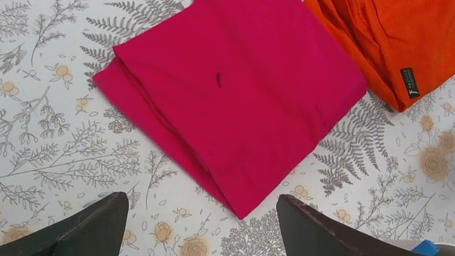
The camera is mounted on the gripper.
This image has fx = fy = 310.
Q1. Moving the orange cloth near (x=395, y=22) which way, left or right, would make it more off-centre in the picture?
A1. right

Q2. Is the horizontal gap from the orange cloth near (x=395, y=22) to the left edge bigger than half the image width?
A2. yes

